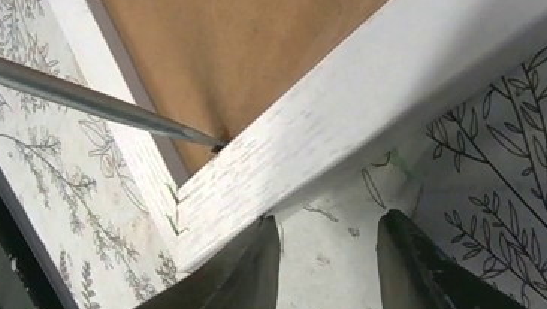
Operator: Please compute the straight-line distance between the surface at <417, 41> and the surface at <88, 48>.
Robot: 109 millimeters.
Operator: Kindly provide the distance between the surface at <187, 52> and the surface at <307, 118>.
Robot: 44 millimeters.
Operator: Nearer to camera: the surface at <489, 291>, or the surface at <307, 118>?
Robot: The surface at <489, 291>.
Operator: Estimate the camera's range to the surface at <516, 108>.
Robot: 121 millimeters.
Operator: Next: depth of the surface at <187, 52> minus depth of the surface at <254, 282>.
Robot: 37 millimeters.
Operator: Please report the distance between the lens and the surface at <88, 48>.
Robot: 190 millimeters.
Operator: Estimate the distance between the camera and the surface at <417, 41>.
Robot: 114 millimeters.
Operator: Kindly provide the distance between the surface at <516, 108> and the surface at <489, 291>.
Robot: 44 millimeters.
